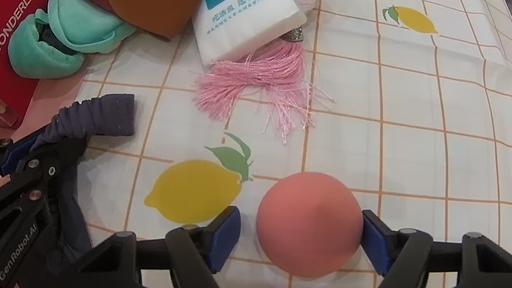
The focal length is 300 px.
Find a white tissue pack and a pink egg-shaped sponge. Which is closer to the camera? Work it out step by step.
White tissue pack: at (247, 9), depth ~ 17.6 cm
Pink egg-shaped sponge: at (310, 218), depth ~ 12.6 cm
Compare the depths: 12.6 < 17.6
Answer: pink egg-shaped sponge
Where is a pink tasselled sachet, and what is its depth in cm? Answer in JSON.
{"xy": [274, 69], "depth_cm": 19.1}
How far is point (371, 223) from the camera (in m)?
0.130
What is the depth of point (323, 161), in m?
0.179
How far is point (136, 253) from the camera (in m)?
0.080
